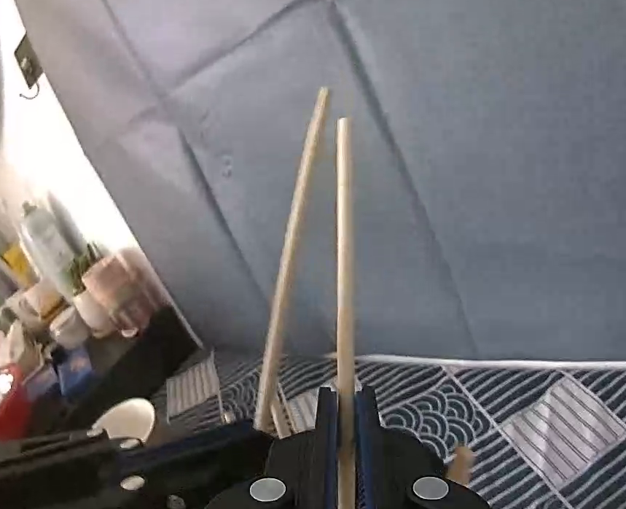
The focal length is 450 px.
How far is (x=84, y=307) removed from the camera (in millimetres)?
586

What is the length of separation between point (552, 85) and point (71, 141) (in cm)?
53.2

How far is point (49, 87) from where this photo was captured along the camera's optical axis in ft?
1.528

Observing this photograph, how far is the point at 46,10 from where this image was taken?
1.275ft

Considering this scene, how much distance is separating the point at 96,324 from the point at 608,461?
639 millimetres

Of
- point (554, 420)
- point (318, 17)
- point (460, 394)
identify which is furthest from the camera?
point (460, 394)

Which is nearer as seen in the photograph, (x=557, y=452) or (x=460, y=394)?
(x=557, y=452)

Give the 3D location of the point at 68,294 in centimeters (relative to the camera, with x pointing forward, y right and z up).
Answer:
(64.2, -39.5, -5.7)

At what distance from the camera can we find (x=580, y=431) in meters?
0.268

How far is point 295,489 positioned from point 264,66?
11.57 inches

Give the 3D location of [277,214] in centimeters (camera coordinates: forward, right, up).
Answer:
(38.7, -3.1, 3.5)

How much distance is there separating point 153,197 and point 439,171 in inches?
12.62

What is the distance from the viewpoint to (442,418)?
0.340m

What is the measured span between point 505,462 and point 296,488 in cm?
26.6

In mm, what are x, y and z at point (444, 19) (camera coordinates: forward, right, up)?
(225, 74, 138)

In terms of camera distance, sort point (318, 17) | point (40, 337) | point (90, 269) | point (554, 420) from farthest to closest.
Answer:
point (40, 337), point (90, 269), point (554, 420), point (318, 17)

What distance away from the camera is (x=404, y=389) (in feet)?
1.271

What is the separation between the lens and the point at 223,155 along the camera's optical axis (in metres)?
0.380

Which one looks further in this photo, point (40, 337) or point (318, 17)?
point (40, 337)

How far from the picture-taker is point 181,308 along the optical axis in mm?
582

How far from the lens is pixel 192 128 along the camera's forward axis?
380 mm

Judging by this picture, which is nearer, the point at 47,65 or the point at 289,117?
the point at 289,117

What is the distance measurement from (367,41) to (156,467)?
25.5 centimetres
